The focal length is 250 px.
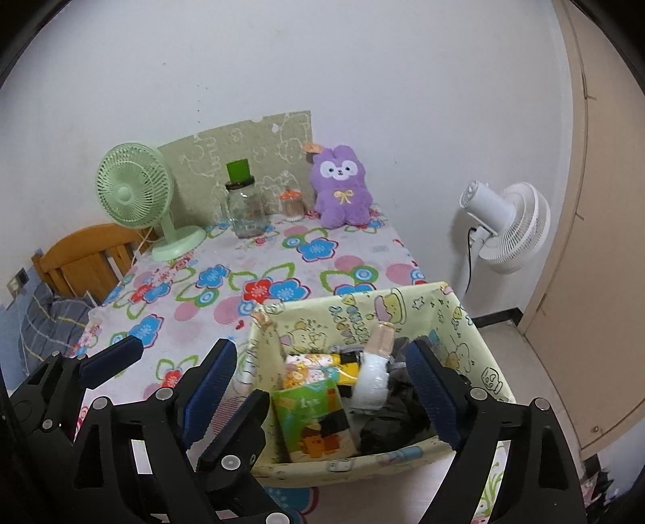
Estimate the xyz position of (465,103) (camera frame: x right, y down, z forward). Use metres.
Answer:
(0.429, -0.515, 0.510)

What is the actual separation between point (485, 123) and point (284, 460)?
91.9 cm

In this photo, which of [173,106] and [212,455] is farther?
[173,106]

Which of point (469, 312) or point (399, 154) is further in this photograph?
point (469, 312)

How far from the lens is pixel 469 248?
24.66 inches

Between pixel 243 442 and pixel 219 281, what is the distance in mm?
411

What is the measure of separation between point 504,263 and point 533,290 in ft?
2.456

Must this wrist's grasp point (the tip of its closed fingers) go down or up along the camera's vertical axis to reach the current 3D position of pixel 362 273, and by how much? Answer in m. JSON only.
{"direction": "up", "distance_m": 0.043}

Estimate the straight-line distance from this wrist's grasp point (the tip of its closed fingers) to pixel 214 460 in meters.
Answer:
0.081

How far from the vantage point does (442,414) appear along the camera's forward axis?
0.231ft

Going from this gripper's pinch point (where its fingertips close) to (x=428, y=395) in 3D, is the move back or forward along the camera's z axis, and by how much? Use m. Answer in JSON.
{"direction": "back", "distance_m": 0.045}

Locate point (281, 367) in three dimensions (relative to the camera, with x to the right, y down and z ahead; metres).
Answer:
(-0.040, 0.093, 0.242)

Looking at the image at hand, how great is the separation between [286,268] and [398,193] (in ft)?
1.443

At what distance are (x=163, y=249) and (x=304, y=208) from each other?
1.359 feet

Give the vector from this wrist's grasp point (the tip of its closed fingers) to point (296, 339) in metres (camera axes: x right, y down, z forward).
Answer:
(-0.026, 0.029, 0.123)

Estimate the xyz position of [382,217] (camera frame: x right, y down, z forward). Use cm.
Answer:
(15.7, -15.1, 60.6)

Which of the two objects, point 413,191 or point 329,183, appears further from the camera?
point 413,191

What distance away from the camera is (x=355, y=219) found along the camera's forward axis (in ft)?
1.851

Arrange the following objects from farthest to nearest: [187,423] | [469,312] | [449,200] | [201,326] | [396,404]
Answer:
[469,312] → [449,200] → [201,326] → [396,404] → [187,423]

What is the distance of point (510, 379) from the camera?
0.851 metres

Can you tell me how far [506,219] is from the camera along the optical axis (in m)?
0.525

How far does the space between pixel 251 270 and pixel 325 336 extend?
0.878 ft

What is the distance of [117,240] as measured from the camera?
2.143 ft

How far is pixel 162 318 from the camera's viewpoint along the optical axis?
37.9 cm

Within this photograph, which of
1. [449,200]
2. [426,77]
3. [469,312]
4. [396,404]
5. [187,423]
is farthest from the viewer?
[469,312]

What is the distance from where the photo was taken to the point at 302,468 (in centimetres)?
11.2

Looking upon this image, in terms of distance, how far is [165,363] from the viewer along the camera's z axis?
297mm
